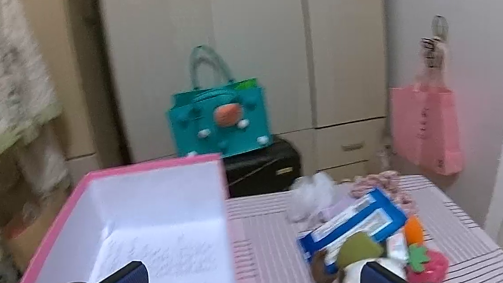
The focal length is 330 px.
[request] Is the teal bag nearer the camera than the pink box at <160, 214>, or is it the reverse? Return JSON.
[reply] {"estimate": "pink box"}
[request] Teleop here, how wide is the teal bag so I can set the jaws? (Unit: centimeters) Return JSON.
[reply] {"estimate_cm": 28.2}
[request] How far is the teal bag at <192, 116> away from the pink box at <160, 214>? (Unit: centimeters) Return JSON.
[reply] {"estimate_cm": 52.2}
